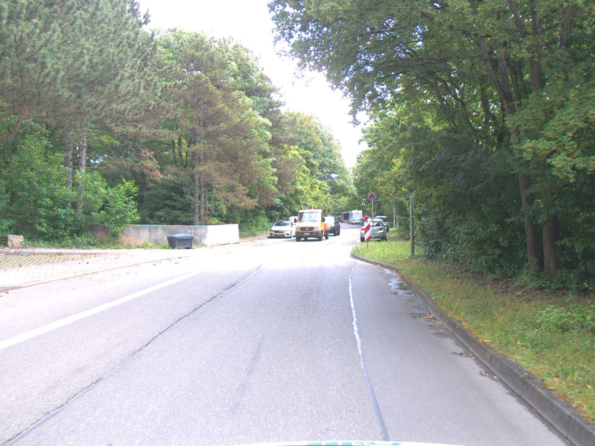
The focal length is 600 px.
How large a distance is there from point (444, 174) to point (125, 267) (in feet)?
35.4

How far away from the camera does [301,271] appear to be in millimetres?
17692

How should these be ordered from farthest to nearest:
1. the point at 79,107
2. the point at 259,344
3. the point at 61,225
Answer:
the point at 61,225 > the point at 79,107 > the point at 259,344

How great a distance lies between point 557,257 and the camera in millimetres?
10253

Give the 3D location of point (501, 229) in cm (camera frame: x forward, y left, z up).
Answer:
(1191, -411, -12)

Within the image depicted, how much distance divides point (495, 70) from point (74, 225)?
21.6m

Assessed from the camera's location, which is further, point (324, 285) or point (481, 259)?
point (324, 285)

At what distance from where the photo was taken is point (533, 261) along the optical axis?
1065cm

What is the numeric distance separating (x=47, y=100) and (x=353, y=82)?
10.8 meters

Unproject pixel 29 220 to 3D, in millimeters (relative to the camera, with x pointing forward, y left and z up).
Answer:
(26120, 11433, 115)

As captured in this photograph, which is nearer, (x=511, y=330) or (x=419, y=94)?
(x=511, y=330)

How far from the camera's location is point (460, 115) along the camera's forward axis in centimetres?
1560

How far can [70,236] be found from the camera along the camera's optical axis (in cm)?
2755

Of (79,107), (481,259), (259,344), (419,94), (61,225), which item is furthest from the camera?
(61,225)

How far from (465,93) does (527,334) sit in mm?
11245

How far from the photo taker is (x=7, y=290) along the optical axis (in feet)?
42.2

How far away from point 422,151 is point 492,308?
22.6 feet

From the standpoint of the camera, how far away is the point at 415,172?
14.3 metres

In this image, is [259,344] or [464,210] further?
[464,210]

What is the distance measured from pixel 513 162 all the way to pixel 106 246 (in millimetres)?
20488

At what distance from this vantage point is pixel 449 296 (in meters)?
10.4

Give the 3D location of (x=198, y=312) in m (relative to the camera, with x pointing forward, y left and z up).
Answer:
(10.18, 1.67, -1.42)

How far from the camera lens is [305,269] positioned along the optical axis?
18.4 m
